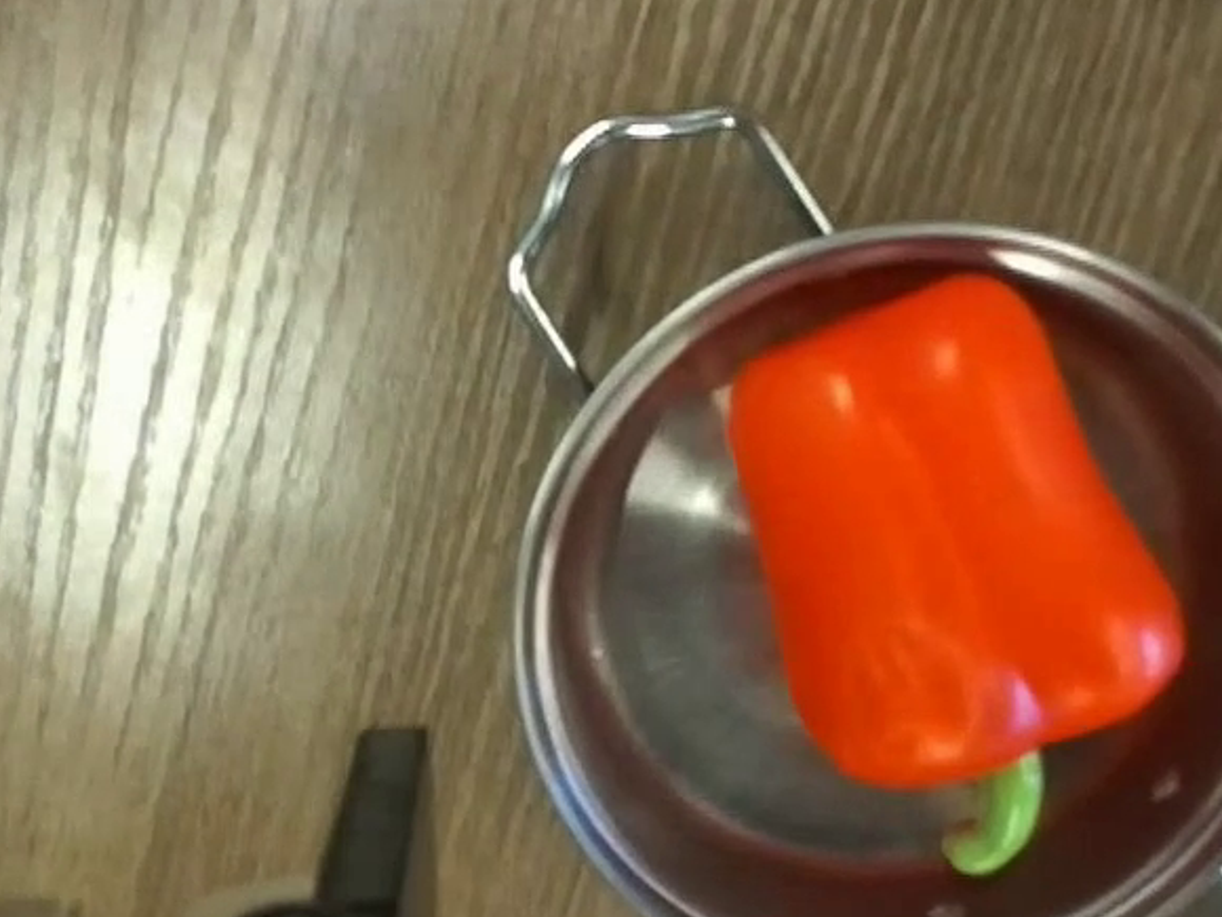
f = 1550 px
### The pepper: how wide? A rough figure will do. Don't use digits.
Four centimetres

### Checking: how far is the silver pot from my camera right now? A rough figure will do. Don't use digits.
Twenty-two centimetres

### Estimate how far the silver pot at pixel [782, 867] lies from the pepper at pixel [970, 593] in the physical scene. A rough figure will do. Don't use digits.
Six centimetres

